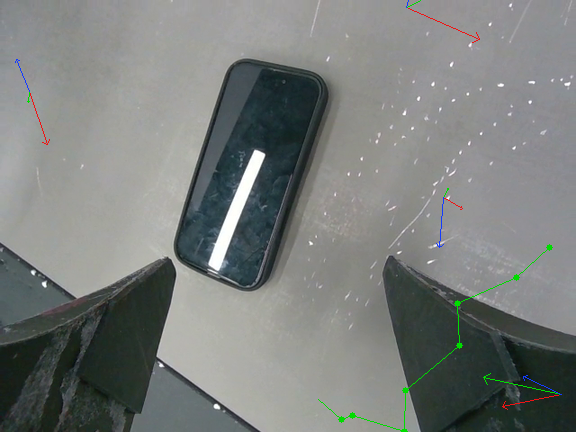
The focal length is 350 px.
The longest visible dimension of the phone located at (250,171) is fifteen centimetres.
